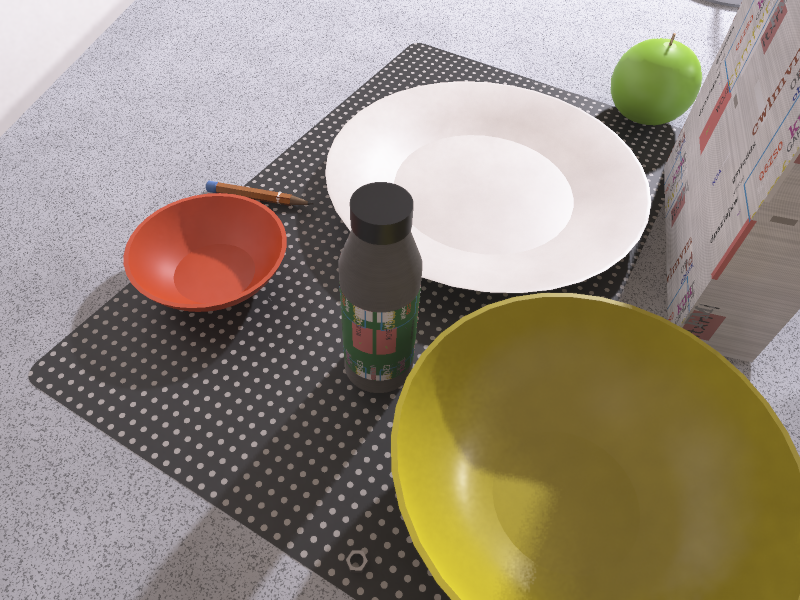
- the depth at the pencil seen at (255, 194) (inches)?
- around 18.7 inches
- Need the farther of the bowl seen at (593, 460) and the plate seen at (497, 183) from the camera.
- the plate
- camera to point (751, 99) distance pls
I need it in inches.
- around 14.1 inches
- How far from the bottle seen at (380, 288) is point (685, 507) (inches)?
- around 7.9 inches
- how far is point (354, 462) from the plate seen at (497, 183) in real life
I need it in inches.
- around 10.5 inches
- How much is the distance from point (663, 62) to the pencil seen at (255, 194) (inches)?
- around 14.2 inches
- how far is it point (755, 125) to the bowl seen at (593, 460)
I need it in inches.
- around 8.3 inches
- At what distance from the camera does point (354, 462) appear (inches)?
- around 13.6 inches
